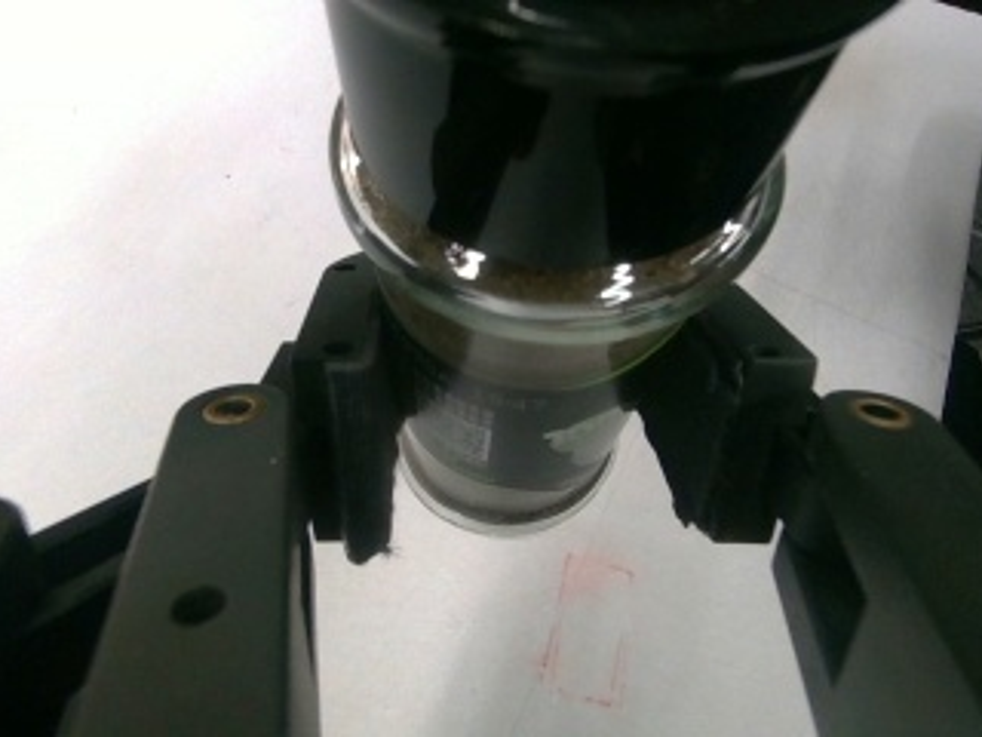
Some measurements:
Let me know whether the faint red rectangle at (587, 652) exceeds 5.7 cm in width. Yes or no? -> No
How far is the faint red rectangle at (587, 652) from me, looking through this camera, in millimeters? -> 214 mm
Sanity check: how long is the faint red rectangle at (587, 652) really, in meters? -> 0.04 m
